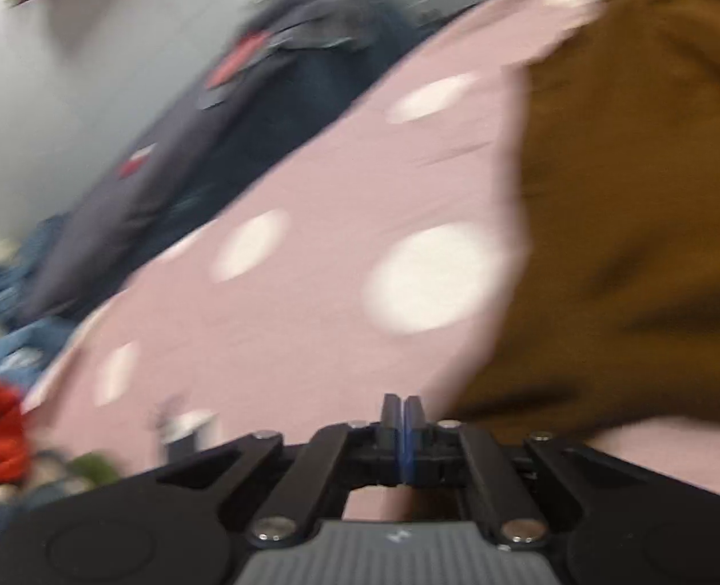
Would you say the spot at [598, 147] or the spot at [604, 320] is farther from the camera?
spot at [598, 147]
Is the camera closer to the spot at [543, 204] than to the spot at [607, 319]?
no
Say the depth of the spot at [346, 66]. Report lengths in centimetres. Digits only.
64.2
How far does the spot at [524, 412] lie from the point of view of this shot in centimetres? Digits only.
15.3
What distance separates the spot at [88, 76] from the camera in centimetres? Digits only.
115.1
